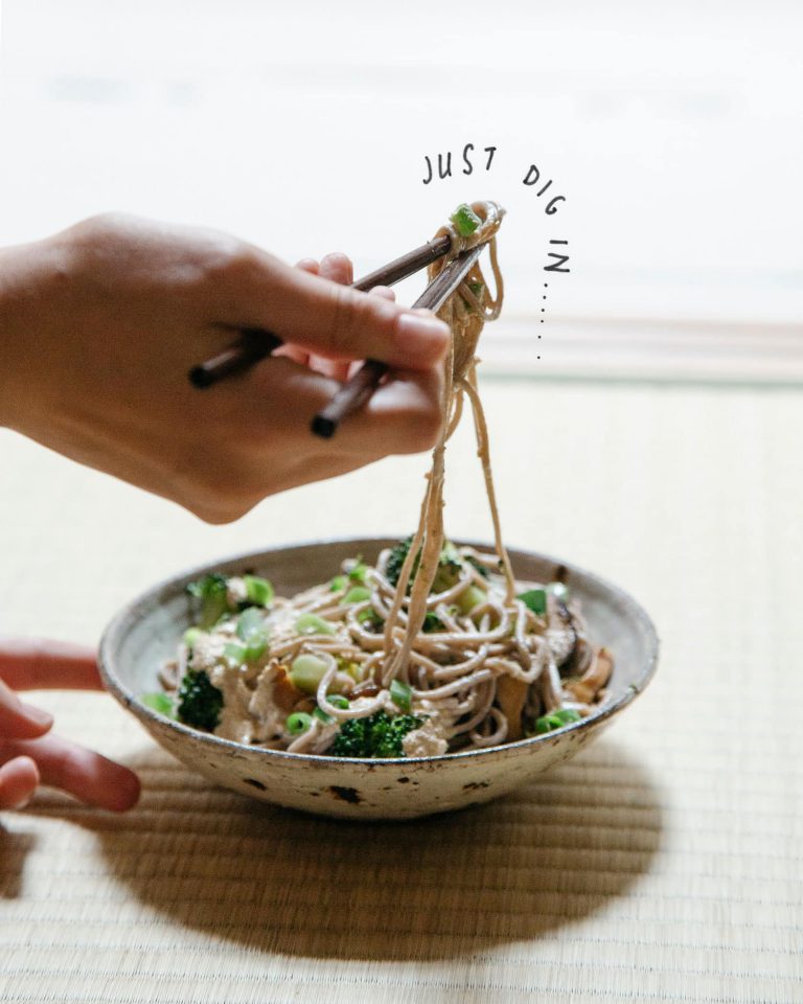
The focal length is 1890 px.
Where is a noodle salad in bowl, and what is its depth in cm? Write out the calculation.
Position in the image: (388, 641)
Endpoints: (166, 746), (572, 566)
Span in the image = √((572 − 166)² + (746 − 566)²) = 444 px
True span ≈ 17.5 cm
Distance from the camera = focal length × true span / span in the image = 1890 × 17.5 / 444 = 74.5 cm
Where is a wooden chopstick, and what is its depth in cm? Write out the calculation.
Position in the image: (271, 341)
Endpoints: (189, 381), (451, 241)
Span in the image = √((451 − 189)² + (381 − 241)²) = 297 px
True span ≈ 9.3 cm
Distance from the camera = focal length × true span / span in the image = 1890 × 9.3 / 297 = 59.2 cm
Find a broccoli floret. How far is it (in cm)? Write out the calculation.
Position in the image: (374, 735)
Endpoints: (329, 748), (422, 724)
Span in the image = √((422 − 329)² + (748 − 724)²) = 96 px
True span ≈ 3.5 cm
Distance from the camera = focal length × true span / span in the image = 1890 × 3.5 / 96 = 68.9 cm
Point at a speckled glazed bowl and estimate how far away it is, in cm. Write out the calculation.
Position in the image: (351, 776)
Endpoints: (109, 688), (627, 701)
Span in the image = √((627 − 109)² + (701 − 688)²) = 518 px
True span ≈ 19.2 cm
Distance from the camera = focal length × true span / span in the image = 1890 × 19.2 / 518 = 70.1 cm
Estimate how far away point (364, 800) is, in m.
0.68
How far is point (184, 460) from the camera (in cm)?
61.2
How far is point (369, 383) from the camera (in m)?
0.59
